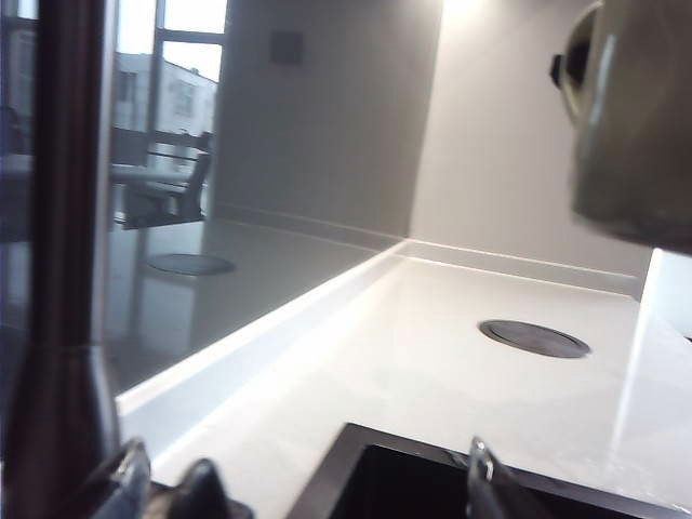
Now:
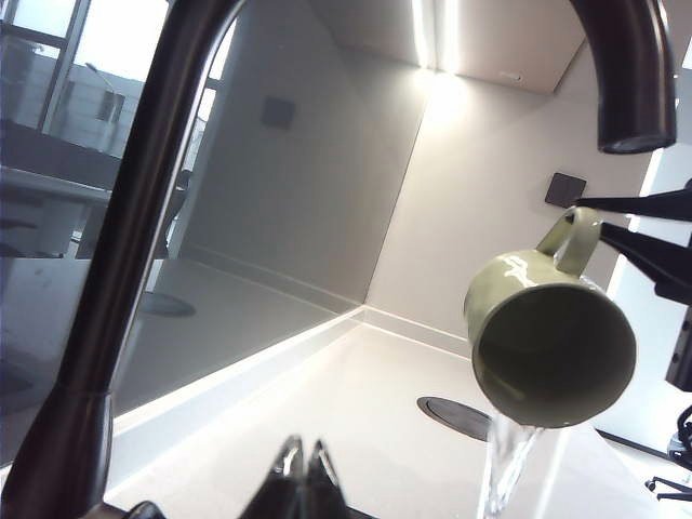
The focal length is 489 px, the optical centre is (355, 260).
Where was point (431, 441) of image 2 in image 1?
[500, 364]
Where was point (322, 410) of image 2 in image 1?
[378, 347]
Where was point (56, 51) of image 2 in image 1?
out of view
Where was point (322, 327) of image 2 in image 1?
[366, 265]
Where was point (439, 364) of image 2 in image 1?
[495, 288]
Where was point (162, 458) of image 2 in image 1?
[215, 416]
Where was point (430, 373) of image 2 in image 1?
[487, 297]
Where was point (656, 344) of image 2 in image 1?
out of view
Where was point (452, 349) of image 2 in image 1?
[506, 271]
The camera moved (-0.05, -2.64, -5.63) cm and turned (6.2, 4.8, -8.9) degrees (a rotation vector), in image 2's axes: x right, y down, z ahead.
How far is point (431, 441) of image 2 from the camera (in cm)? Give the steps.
Same point in image 1: (500, 364)
Lens distortion: small
Without the rotation = (500, 364) rotated by (-6.2, -4.8, 8.9) degrees = (438, 437)
Shift in x = 438 - 431 = 7 px, too small to triangulate
Depth ≈ 68.9 cm
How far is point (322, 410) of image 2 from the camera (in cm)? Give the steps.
Same point in image 1: (378, 347)
Lens distortion: small
Without the rotation = (378, 347) rotated by (-6.2, -4.8, 8.9) degrees = (319, 402)
Shift in y = 402 - 410 = -8 px, too small to triangulate
Depth ≈ 68.2 cm
